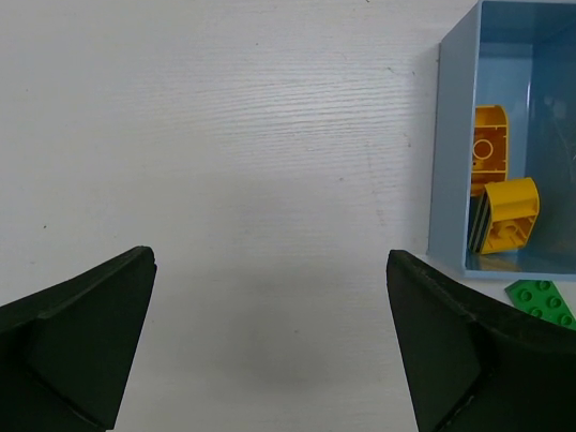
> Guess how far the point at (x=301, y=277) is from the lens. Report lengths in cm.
33.1cm.
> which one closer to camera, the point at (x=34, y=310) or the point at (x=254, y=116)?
The point at (x=34, y=310).
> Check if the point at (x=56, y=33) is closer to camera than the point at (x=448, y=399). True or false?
False.
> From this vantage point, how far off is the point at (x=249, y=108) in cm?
32.4cm.
